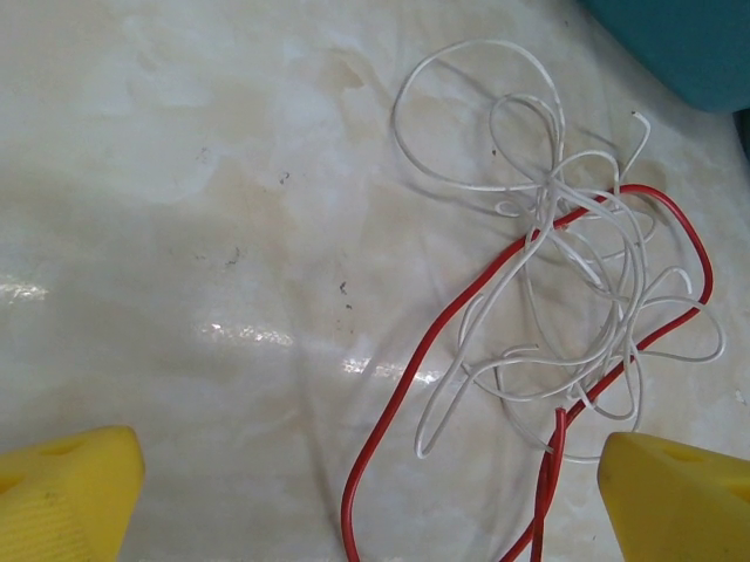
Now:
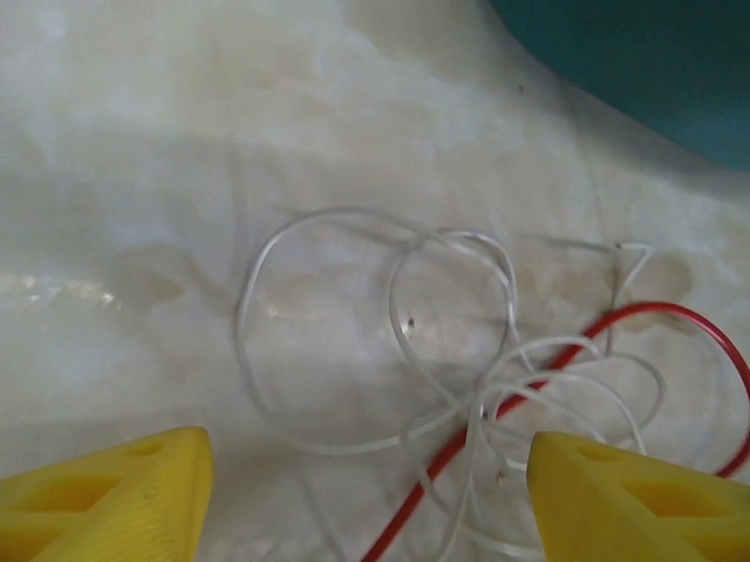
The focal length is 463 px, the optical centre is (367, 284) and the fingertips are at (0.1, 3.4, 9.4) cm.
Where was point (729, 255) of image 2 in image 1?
[690, 177]
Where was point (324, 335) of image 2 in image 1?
[442, 141]
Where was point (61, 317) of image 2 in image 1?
[293, 75]
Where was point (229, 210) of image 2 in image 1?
[394, 42]
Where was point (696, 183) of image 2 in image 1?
[670, 120]
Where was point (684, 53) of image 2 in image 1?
out of view
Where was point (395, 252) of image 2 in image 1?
[488, 103]
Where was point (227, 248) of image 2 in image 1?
[392, 66]
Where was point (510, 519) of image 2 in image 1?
[548, 317]
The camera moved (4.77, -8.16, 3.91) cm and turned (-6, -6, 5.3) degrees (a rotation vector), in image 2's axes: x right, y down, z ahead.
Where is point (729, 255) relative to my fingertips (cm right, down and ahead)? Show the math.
In image 1: (690, 177)
Lens distortion: small
Without the rotation = (690, 177) rotated by (6, 6, -5.3) degrees = (766, 77)
Parallax in y = 77 - 255 = -178 px
Pixels from centre = 77 - 284 = -207 px
Depth = (focal length * move down - pixels from centre * move ahead) / parallax = (463 * (-8.16) - (-207) * 3.91) / (-178) = (-3778.08 - (-809.37)) / (-178) = -2968.71 / (-178) = 16.7 cm
Right of the camera ~ 13.3 cm
Down from the camera ~ -1.1 cm
From the fingertips = (right, down, depth) - fingertips = (13.3, -1.1, 16.7) - (0.1, 3.4, 9.4) = (13.2, -4.5, 7.3) cm
Would closing now pinch that exact spot? no
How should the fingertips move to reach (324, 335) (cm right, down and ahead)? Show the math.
In image 1: (442, 141)
Lens distortion: small
Without the rotation = (442, 141) rotated by (6, 6, -5.3) degrees = (480, 73)
Parallax in y = 73 - 335 = -262 px
Pixels from centre = 73 - 284 = -211 px
Depth = (focal length * move down - pixels from centre * move ahead) / parallax = (463 * (-8.16) - (-211) * 3.91) / (-262) = (-3778.08 - (-825.01)) / (-262) = -2953.07 / (-262) = 11.3 cm
Right of the camera = (x - centre x) * depth / focal length = (324 - 367) * 11.3 / 463 = -1.0 cm
Down from the camera = (y - centre y) * depth / focal length = (335 - 284) * 11.3 / 463 = 1.2 cm
From the fingertips = (right, down, depth) - fingertips = (-1.0, 1.2, 11.3) - (0.1, 3.4, 9.4) = (-1.1, -2.2, 1.9) cm
Would closing now pinch that exact spot? no
